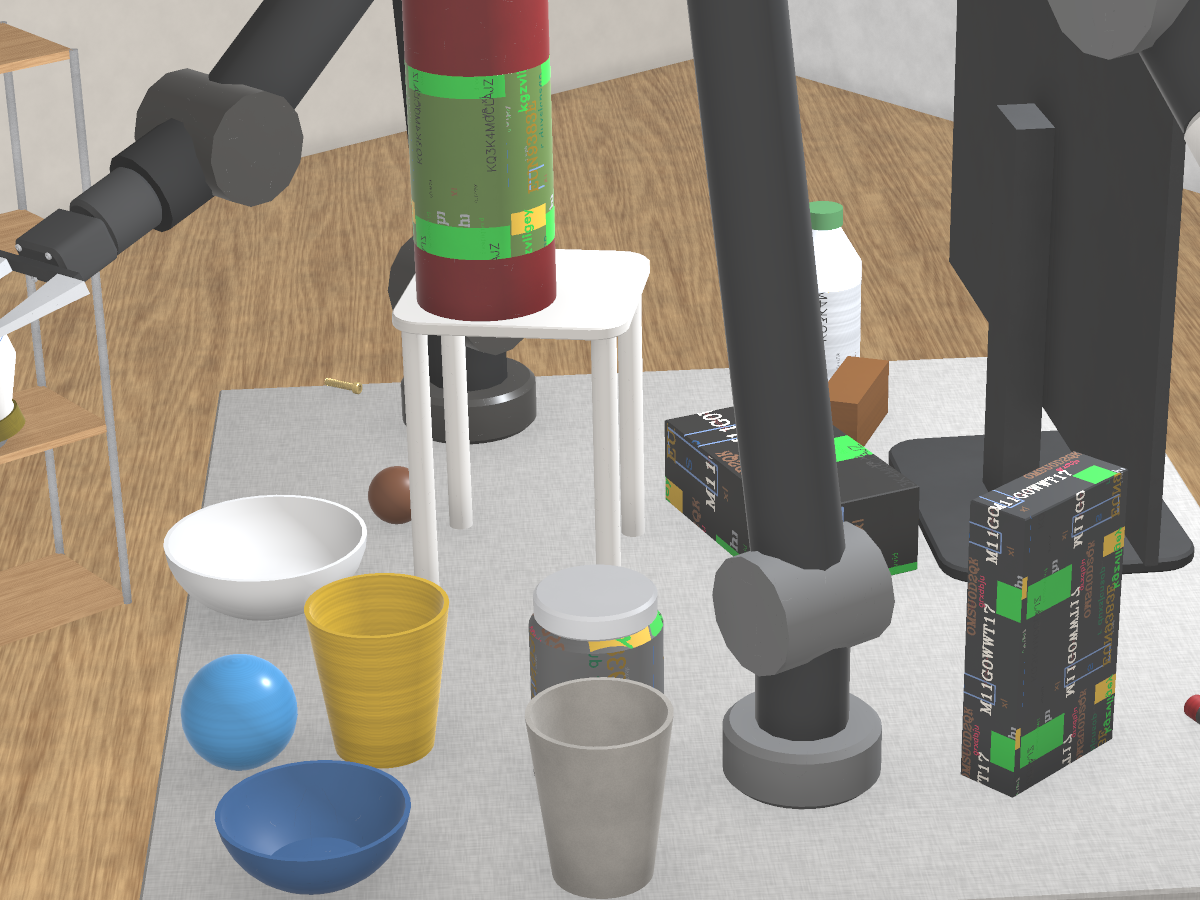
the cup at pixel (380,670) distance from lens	1.6 m
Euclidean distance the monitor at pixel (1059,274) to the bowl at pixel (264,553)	0.6 m
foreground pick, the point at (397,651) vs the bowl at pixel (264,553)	The point at (397,651)
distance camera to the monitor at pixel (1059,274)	1.8 m
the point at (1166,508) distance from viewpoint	1.9 m
